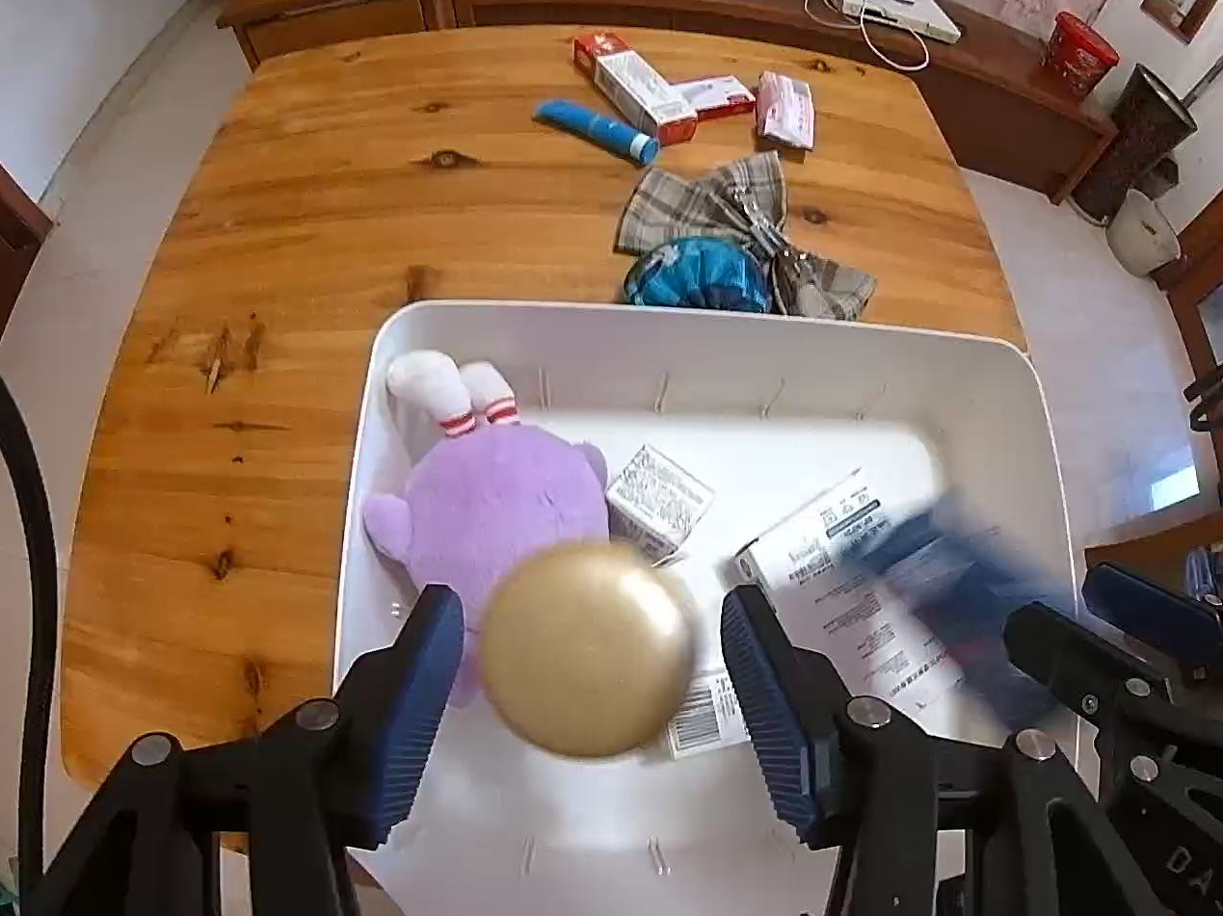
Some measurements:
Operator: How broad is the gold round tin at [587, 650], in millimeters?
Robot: Around 43 millimeters
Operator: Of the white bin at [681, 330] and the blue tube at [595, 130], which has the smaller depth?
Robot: The white bin
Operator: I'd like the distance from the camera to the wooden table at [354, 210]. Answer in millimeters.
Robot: Around 330 millimeters
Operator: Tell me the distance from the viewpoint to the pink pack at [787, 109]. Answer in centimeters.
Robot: Around 34.2 centimeters
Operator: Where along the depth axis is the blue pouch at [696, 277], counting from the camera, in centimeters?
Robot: Around 28.0 centimeters
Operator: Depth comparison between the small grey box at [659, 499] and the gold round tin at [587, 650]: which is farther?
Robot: The small grey box
